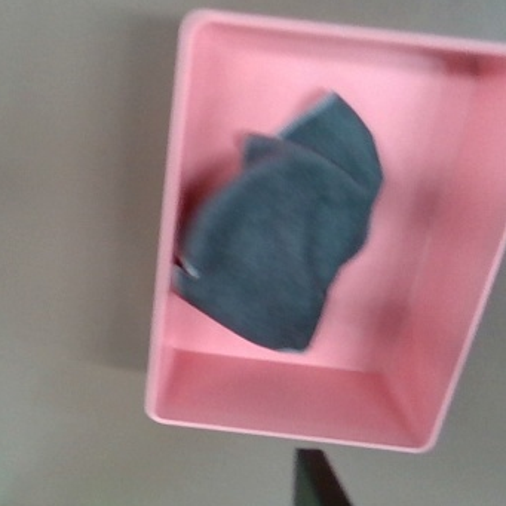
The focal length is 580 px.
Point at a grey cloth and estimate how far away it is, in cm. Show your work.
Position in the image: (267, 244)
Edge pixels: (226, 326), (346, 102)
Size in the image = sqrt((346 - 226)^2 + (326 - 102)^2) = 254 px
Physical size: about 22.5 cm
Depth = focal length * physical size / size in the image = 580 * 22.5 / 254 = 51.4 cm
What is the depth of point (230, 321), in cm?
54.1
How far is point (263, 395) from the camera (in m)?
0.521
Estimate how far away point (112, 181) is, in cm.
50.9
